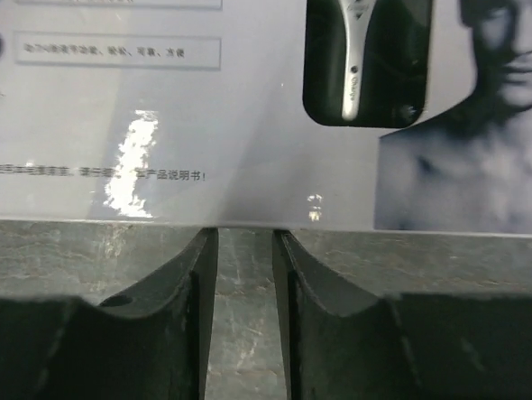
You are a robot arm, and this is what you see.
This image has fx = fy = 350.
(1) Is 10 centimetres more than the distance from the fingertips to the box at (142, 93)?
Solution: Yes
